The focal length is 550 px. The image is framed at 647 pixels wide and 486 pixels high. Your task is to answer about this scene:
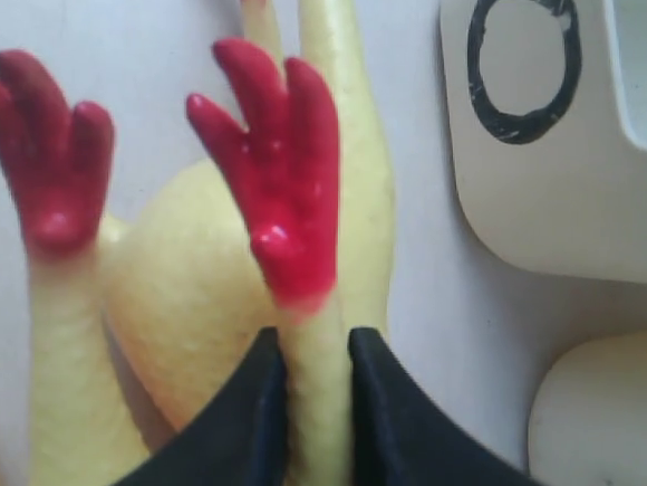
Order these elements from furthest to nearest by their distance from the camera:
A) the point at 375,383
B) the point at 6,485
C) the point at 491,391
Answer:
the point at 491,391 → the point at 6,485 → the point at 375,383

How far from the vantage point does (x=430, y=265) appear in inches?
9.65

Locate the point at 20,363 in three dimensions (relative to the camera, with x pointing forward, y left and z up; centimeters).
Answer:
(17.8, 9.7, -3.8)

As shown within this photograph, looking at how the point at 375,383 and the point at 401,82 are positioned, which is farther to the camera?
the point at 401,82

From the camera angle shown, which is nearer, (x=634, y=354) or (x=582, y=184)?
(x=582, y=184)

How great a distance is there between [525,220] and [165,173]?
0.137 metres

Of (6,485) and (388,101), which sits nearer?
(6,485)

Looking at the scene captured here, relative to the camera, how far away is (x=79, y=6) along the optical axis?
0.190m

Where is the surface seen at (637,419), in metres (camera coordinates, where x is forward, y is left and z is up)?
(0.211, -0.117, -0.066)

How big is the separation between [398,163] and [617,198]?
0.094 metres

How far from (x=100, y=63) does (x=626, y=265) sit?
0.641ft

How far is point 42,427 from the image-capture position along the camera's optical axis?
0.376 feet

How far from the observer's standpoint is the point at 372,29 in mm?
239

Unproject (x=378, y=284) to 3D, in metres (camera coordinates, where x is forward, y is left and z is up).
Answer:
(0.136, -0.014, -0.010)

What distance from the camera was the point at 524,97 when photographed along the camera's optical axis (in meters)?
0.198

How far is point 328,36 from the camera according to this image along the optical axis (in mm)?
136

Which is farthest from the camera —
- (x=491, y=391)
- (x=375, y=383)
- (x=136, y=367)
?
(x=491, y=391)

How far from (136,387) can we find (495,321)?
0.160 metres

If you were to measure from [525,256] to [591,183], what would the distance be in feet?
0.202

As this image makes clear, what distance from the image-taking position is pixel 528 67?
0.195 meters

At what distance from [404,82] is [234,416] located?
196mm

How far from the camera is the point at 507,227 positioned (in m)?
0.225

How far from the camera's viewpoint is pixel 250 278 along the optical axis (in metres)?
0.127
